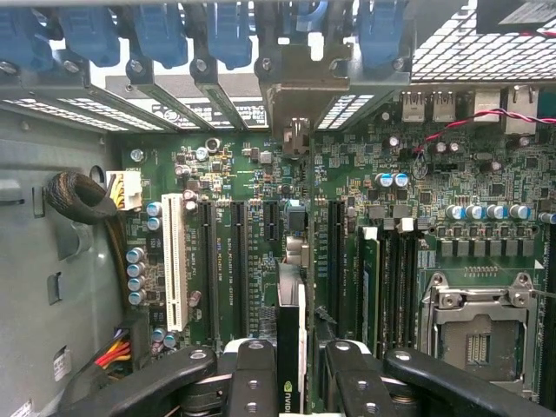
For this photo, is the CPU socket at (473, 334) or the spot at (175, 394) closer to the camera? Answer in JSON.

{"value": "spot at (175, 394)"}

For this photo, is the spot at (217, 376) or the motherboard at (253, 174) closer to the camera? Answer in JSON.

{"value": "spot at (217, 376)"}

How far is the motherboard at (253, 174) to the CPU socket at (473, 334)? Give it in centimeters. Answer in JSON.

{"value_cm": 17.8}

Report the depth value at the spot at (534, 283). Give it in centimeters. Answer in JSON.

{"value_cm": 22.1}

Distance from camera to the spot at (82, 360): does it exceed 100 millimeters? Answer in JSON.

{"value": true}

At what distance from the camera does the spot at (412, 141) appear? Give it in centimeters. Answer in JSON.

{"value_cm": 21.0}

